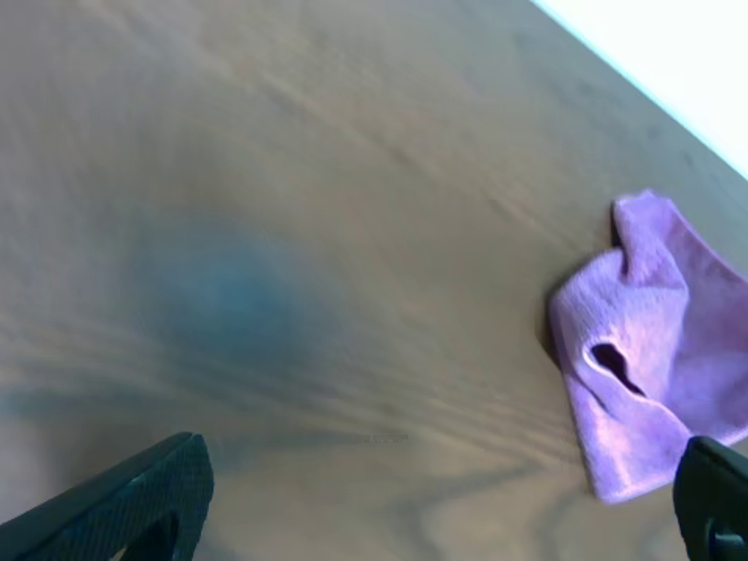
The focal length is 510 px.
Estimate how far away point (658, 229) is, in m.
0.481
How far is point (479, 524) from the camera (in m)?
0.268
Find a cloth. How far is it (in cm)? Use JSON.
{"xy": [689, 359], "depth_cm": 40.4}
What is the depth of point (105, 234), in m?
0.207
